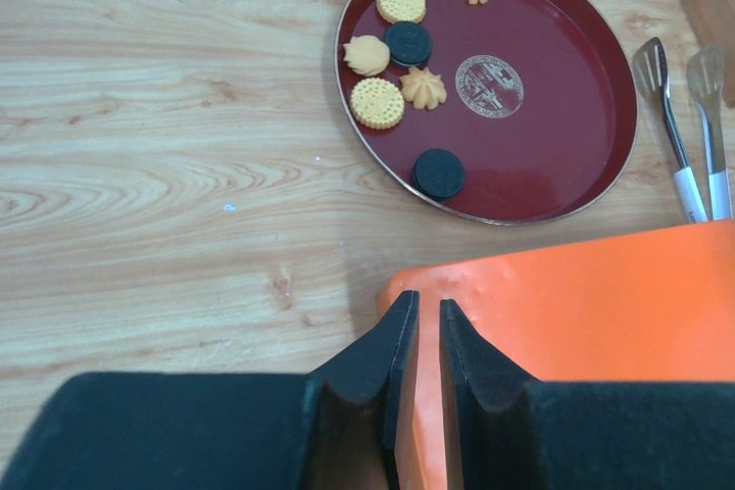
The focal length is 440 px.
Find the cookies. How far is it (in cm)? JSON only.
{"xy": [378, 102], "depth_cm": 39.1}
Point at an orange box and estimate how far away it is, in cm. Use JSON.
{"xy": [622, 315], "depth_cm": 33.0}
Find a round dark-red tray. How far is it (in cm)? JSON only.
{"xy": [561, 133], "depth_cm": 44.2}
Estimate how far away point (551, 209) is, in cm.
41.6
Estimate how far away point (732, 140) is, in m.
0.50
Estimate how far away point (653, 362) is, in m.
0.33
